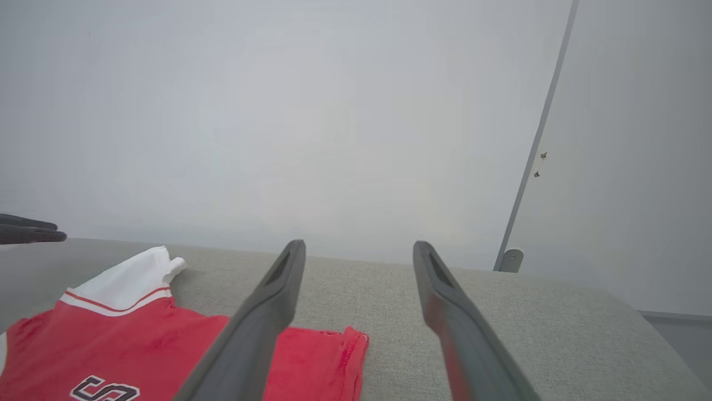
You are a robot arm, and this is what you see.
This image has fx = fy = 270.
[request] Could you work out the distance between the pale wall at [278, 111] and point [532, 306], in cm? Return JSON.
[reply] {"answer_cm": 48.6}
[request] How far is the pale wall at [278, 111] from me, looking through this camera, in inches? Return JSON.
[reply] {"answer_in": 19.4}
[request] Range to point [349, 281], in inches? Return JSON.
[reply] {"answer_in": 14.9}
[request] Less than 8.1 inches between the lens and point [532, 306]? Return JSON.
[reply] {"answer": false}
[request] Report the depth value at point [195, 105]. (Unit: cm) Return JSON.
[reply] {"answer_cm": 49.9}
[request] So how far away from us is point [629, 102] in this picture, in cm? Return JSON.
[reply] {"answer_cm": 46.5}
